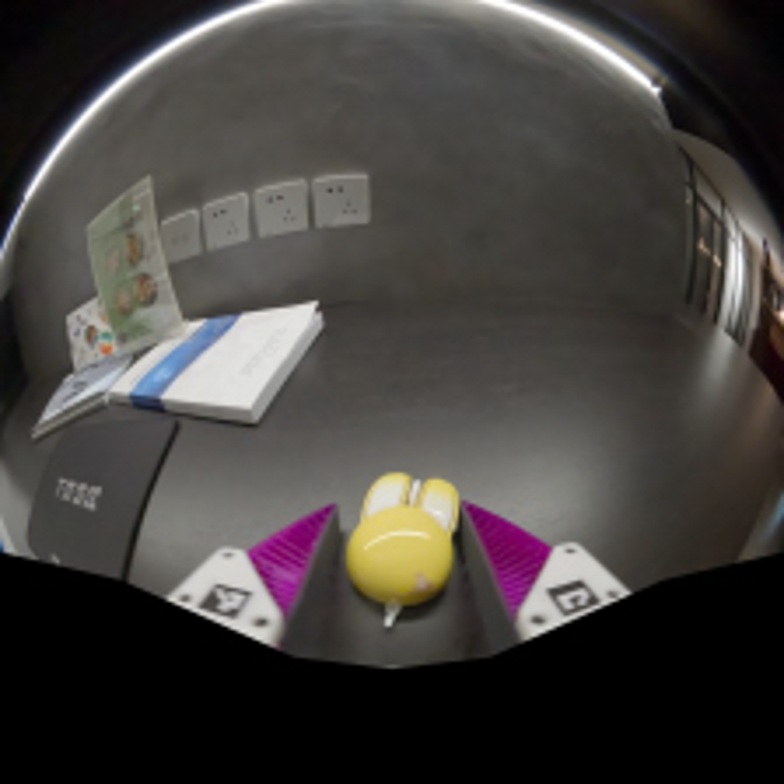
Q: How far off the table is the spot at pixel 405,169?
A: Approx. 0.243m.
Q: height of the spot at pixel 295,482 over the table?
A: Approx. 0.000m.
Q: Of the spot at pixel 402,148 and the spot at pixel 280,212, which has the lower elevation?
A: The spot at pixel 280,212.
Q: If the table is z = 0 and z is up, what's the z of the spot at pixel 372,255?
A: Approx. 0.090m.
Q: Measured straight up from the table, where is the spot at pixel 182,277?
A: Approx. 0.110m.
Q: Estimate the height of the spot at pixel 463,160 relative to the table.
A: Approx. 0.268m.
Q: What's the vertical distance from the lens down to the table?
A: Approx. 0.189m.
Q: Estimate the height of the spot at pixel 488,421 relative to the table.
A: Approx. 0.000m.
